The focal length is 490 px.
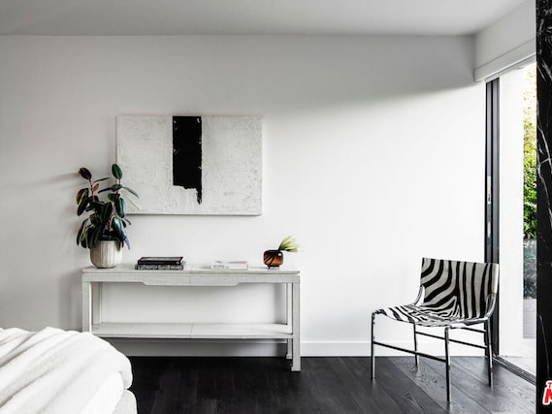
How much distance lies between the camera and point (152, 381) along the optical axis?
333 cm

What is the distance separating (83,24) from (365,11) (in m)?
2.07

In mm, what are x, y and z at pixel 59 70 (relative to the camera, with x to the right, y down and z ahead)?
(-1709, -1081, 3916)

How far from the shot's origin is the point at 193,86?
12.9 feet

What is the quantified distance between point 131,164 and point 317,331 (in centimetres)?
197

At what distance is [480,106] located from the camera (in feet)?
13.0

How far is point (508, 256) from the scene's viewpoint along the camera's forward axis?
150 inches

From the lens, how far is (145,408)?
286 centimetres

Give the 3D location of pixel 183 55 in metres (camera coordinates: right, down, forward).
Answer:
(-0.73, -1.20, 3.93)

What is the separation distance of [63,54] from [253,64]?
150cm

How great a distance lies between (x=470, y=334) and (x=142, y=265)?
2636 millimetres

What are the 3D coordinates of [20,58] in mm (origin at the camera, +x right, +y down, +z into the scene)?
(-2011, -1170, 3908)

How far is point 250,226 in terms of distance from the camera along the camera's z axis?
3.94 meters

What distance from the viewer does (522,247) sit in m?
3.72

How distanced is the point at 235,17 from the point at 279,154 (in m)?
1.07

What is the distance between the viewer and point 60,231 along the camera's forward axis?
154 inches

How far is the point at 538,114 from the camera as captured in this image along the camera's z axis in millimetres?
1988

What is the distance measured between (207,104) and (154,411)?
228cm
